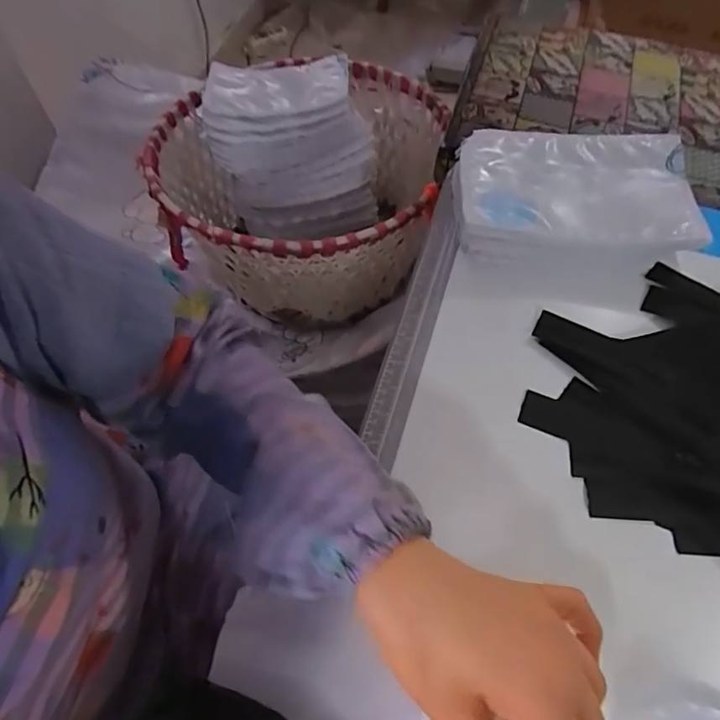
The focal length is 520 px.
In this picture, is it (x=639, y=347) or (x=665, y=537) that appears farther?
(x=639, y=347)

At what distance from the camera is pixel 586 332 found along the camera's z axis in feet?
1.473

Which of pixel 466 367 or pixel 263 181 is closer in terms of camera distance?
pixel 466 367

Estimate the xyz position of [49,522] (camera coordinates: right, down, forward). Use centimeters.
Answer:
(-16.0, 8.4, 27.0)

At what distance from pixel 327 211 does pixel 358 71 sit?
8.71 inches

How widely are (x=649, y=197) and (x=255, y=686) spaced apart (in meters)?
0.506

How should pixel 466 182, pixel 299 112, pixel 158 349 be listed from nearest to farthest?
1. pixel 158 349
2. pixel 466 182
3. pixel 299 112

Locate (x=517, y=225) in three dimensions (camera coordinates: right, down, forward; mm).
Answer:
(137, -117, 453)

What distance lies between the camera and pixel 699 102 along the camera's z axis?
609mm

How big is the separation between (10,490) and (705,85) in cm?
79.3

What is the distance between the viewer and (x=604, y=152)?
1.656 ft

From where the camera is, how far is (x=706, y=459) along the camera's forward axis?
386 millimetres

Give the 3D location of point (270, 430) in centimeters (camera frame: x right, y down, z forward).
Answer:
(-5.2, 4.1, 30.4)

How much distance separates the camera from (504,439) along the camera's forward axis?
16.01 inches

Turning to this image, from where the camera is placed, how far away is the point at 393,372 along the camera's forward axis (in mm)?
450

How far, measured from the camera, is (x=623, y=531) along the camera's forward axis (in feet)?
1.224

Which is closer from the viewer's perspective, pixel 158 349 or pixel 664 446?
pixel 158 349

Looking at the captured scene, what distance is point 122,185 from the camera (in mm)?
900

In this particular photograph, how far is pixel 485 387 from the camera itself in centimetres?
42.9

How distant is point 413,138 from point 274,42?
4.181 ft

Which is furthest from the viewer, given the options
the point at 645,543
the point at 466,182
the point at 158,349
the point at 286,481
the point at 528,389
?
the point at 466,182

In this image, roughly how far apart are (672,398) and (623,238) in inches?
5.83

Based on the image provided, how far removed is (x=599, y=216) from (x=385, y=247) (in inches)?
10.29
